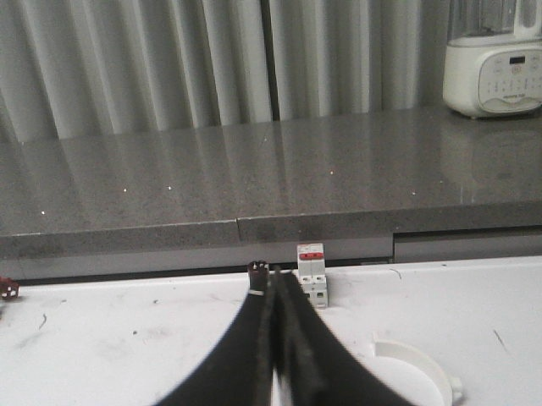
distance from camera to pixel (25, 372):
0.50m
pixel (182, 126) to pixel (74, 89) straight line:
0.33m
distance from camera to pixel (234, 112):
1.21m
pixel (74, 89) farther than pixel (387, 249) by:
0.60m
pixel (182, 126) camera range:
1.27m
